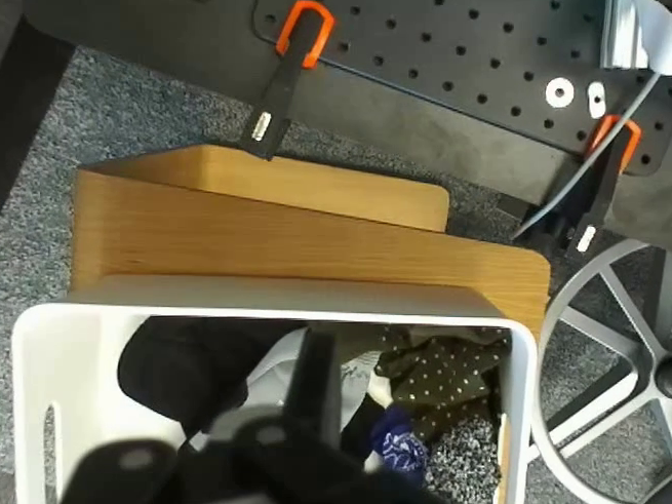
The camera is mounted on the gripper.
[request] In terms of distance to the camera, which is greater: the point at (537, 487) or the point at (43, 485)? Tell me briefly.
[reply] It would be the point at (537, 487).
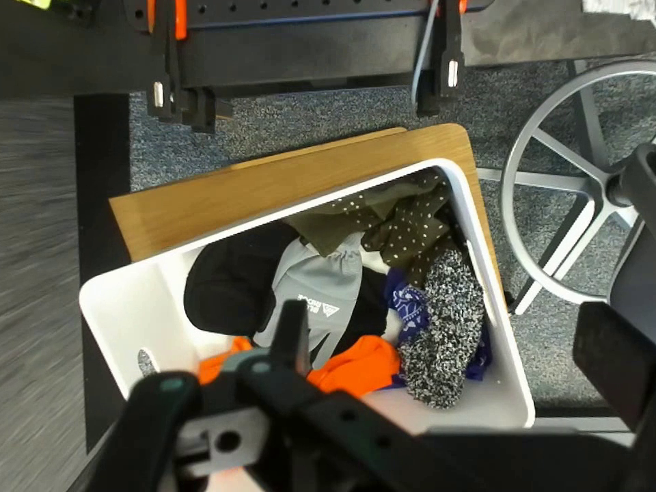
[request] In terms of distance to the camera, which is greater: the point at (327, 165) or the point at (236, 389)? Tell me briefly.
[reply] It would be the point at (327, 165).
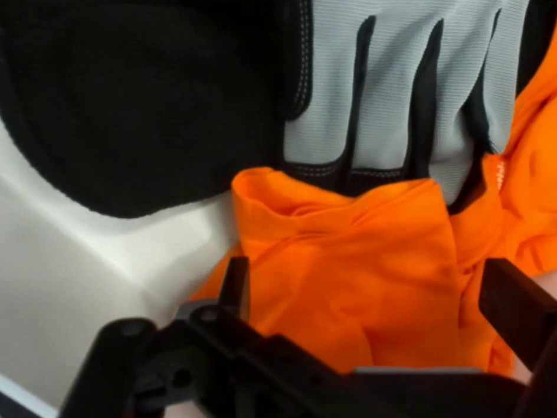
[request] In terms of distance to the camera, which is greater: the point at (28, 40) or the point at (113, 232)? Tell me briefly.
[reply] It would be the point at (113, 232).
